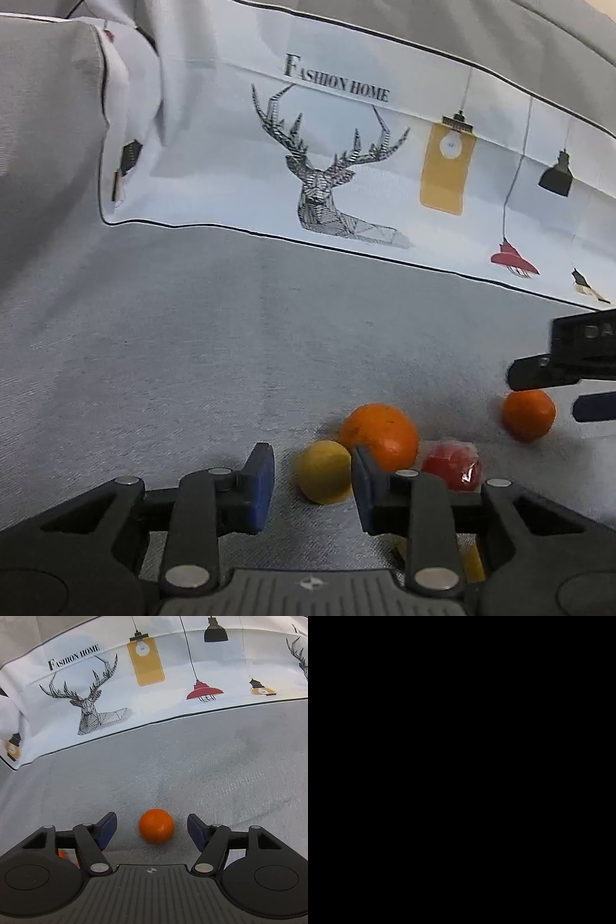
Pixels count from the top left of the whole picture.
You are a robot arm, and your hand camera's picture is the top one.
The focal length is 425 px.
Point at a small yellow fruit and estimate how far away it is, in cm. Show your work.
Pixel: (323, 470)
Edges: (322, 439), (322, 505)
Apparent size = 505 − 439 = 66 px
True size ≈ 2.9 cm
Distance = focal length × true size / apparent size = 425 × 2.9 / 66 = 18.7 cm
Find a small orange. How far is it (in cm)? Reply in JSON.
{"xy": [528, 415], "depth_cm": 25.3}
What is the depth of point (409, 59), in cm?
40.2
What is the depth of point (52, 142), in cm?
18.4
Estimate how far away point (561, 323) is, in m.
0.175
